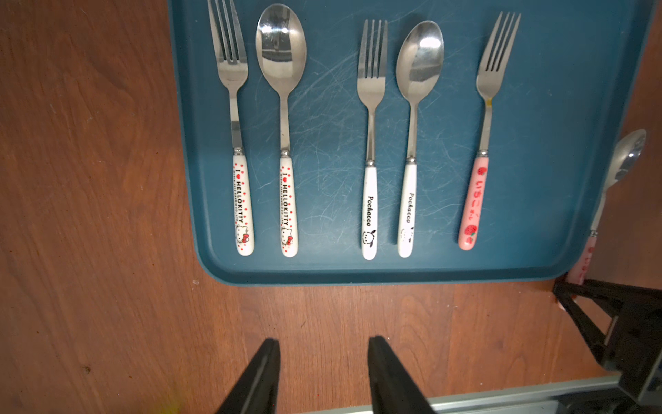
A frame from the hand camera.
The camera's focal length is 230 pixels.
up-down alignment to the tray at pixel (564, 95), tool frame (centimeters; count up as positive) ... +8.0
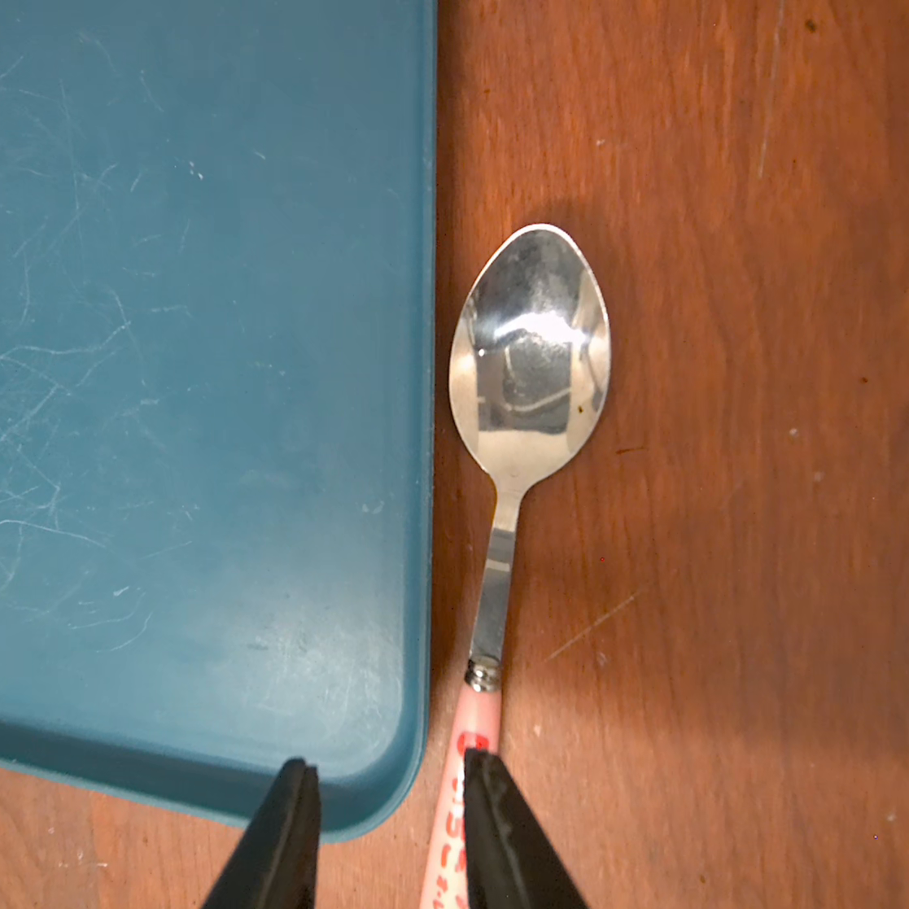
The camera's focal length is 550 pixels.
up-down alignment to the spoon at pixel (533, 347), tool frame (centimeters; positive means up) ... +6.0
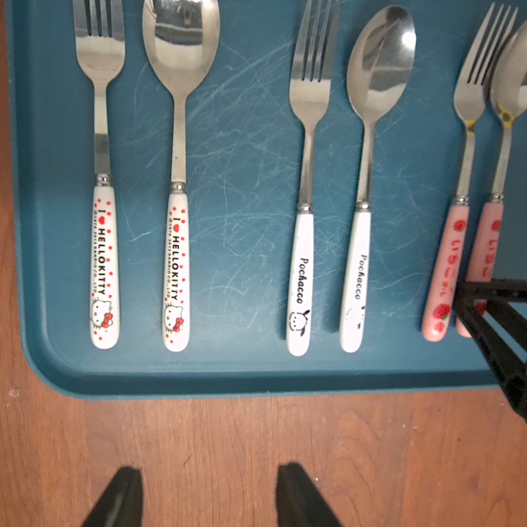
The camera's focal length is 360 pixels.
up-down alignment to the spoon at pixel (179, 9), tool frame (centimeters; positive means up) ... +11.1
